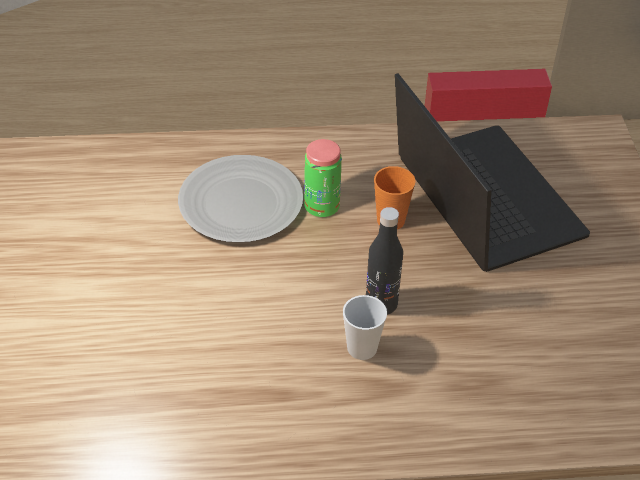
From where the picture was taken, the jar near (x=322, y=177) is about 1.96 m away.
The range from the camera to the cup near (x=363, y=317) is 1.81 m.
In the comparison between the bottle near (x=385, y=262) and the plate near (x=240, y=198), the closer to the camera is the bottle.
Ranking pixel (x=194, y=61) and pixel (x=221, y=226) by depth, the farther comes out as pixel (x=194, y=61).
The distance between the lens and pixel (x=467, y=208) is 1.90 m.
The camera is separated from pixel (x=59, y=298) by 1.89 m.
